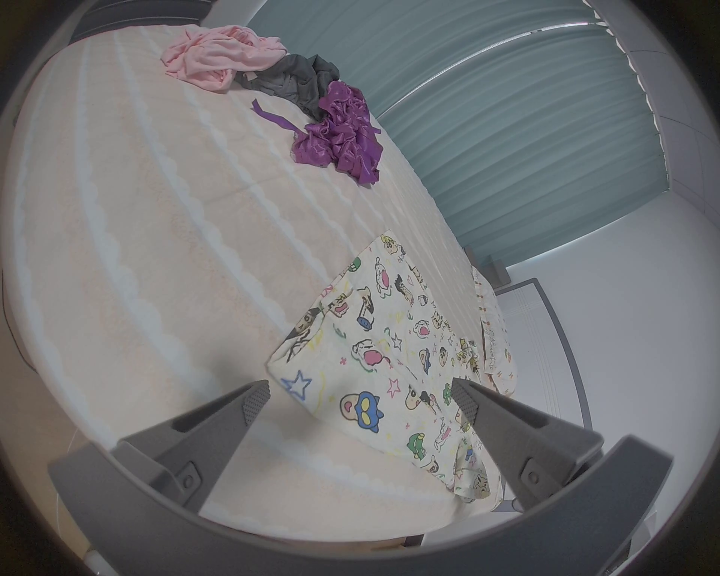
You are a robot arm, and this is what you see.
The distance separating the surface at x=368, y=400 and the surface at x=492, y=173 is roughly 65.0 in.
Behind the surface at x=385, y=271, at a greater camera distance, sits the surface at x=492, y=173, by 31.5 in.
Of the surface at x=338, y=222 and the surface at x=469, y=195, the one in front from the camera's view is the surface at x=338, y=222.
